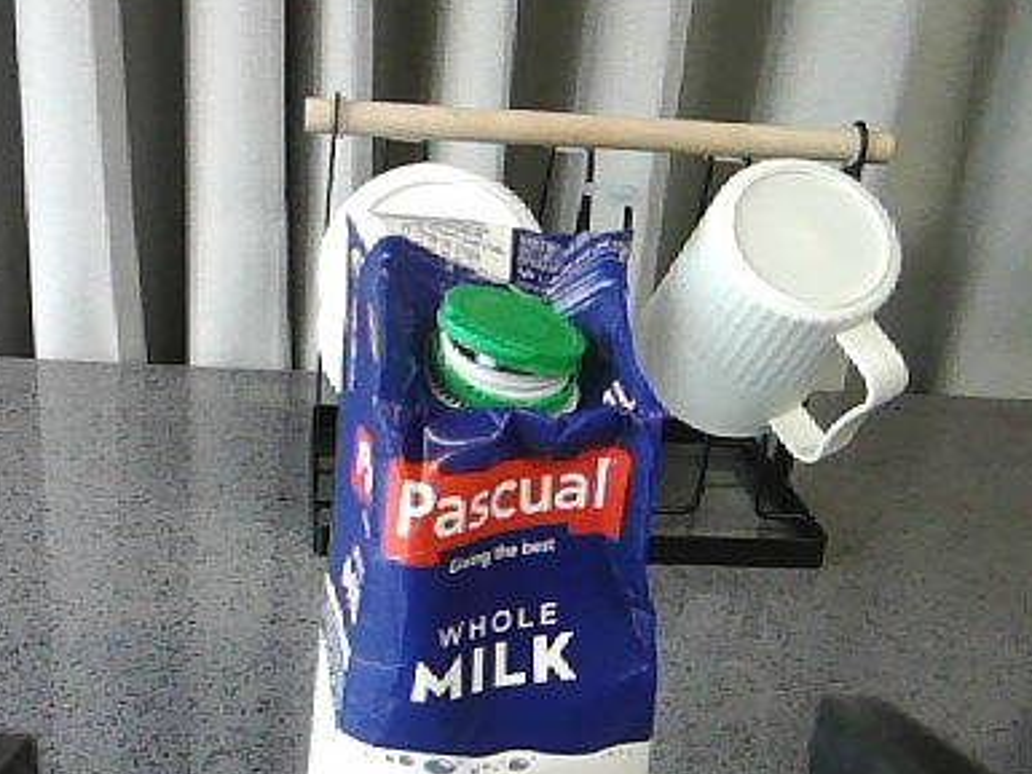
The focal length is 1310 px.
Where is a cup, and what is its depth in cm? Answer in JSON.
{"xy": [784, 274], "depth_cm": 49.4}
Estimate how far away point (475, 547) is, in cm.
25.6
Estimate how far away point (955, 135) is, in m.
0.762
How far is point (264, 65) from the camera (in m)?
0.666
